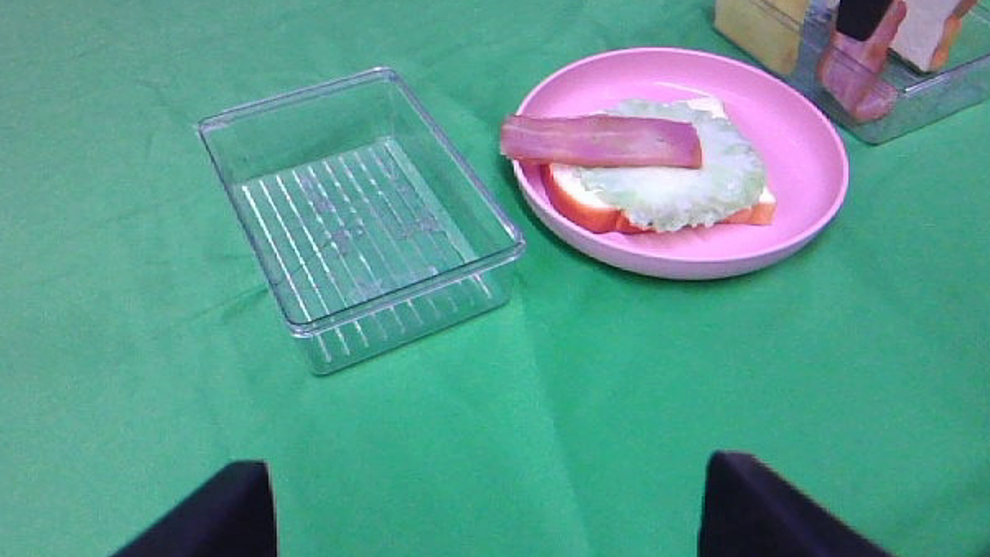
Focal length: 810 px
the pink bacon strip L/R of the jaws = right
the pink bacon strip forward offset from the gripper tips along the gripper's pointing direction (mm) = 410
